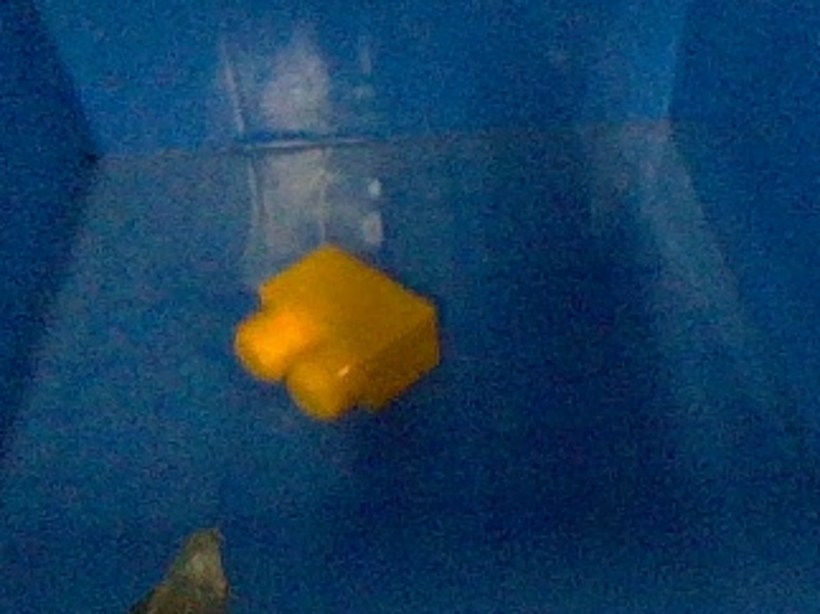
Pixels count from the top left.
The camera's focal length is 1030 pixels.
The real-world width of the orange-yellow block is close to 7 centimeters.
